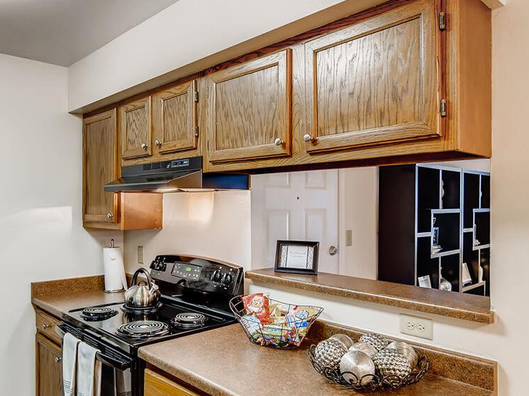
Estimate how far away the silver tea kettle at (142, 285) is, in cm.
233.4
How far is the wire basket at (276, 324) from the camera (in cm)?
170.9
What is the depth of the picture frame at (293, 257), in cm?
206.2
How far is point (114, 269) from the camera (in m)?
2.963
